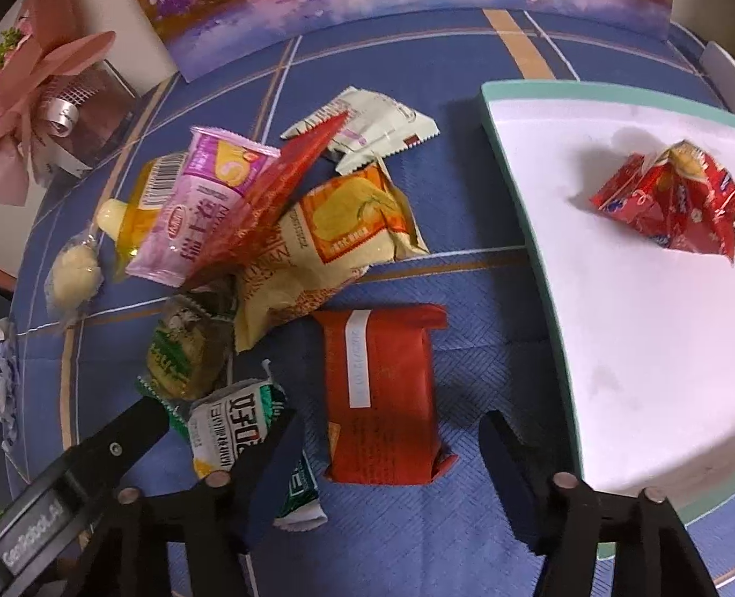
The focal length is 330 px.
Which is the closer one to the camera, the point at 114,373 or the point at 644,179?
the point at 644,179

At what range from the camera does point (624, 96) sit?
13.0 cm

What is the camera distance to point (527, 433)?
120mm

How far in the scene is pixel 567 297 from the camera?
0.129 m

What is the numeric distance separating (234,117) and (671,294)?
13.12 inches

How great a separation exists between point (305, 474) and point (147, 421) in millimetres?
73

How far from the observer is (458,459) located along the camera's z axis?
0.124 meters

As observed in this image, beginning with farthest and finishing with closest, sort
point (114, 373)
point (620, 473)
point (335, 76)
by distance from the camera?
point (335, 76)
point (114, 373)
point (620, 473)

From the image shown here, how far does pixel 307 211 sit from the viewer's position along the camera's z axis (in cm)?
13.6

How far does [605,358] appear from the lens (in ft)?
0.382

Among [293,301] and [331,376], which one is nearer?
[331,376]

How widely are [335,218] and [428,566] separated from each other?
15.9 cm

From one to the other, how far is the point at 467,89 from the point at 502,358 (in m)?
0.178

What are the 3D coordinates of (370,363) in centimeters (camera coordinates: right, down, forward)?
(0.1, 2.4, 12.2)

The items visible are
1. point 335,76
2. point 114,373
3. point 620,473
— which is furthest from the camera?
point 335,76

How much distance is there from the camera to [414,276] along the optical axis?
0.153 meters

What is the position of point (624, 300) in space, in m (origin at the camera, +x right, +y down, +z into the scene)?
(0.120, -0.002, 0.121)

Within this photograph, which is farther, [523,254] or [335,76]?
[335,76]

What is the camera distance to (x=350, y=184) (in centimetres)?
13.5

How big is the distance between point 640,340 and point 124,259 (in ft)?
0.968

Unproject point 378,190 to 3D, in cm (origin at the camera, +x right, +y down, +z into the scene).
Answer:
(0.4, -4.6, 13.5)

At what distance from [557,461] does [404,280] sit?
10.9 cm

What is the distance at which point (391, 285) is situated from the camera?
15.4 cm
